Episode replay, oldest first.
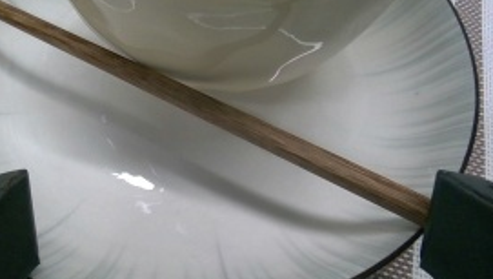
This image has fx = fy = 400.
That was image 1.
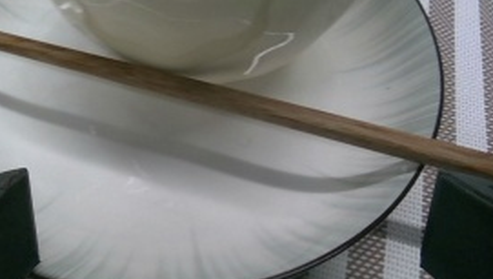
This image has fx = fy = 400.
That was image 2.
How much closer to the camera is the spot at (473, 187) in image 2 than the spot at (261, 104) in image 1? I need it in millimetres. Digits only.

62

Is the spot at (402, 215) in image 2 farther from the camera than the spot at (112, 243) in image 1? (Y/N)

Y.

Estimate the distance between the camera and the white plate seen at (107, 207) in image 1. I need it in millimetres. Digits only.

118

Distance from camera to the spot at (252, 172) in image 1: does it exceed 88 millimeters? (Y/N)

Y.

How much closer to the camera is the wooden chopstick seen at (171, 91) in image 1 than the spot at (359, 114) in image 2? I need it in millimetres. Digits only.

32

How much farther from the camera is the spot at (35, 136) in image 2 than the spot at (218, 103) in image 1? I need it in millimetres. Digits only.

28

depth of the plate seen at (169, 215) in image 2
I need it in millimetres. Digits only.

120

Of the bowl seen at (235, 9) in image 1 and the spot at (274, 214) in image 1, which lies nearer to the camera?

bowl seen at (235, 9) in image 1

